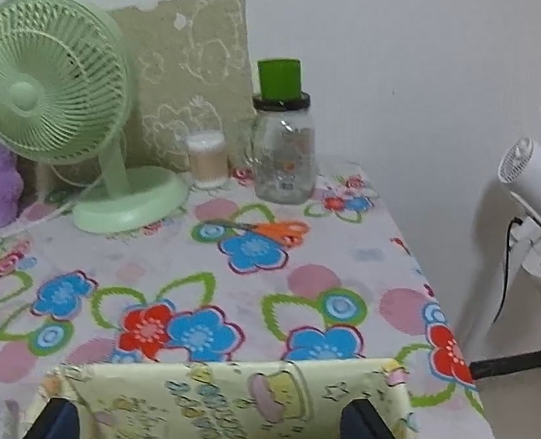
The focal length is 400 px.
Checking: how far is the spot at (174, 327) from my camera right now in cm? Answer in a sentence.
It's roughly 35.4cm from the lens.
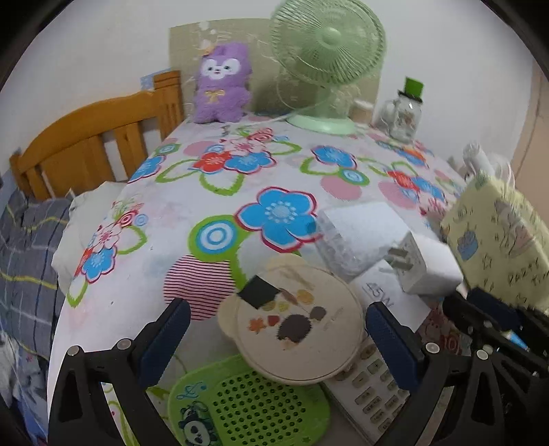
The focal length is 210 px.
Checking: how far is the spot at (226, 394) from my camera right now in cm? Answer in a sentence.
It's roughly 9.4cm from the lens.
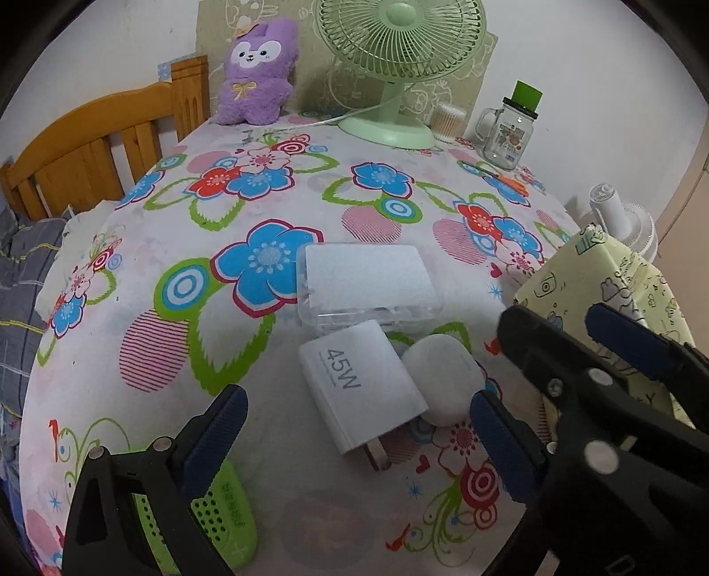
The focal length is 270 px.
Checking: how far is the spot at (211, 378) from my camera right now in cm? Answer in a sentence.
It's roughly 13.6cm from the lens.
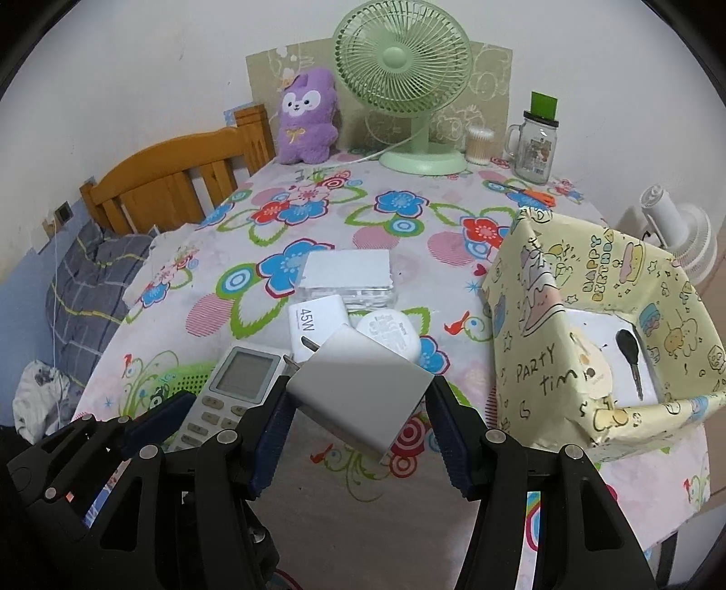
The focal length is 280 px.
Checking: how far is the spot at (394, 239) from my camera right now in cm? Answer in a sentence.
It's roughly 31.1cm from the lens.
